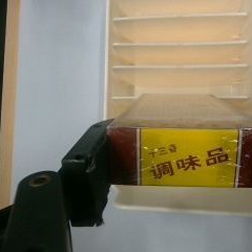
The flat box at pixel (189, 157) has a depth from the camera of 7 cm.
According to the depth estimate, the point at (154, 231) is 26 cm from the camera.
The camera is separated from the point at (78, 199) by 7 cm.
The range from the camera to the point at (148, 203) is 17 cm.
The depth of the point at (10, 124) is 32 cm.
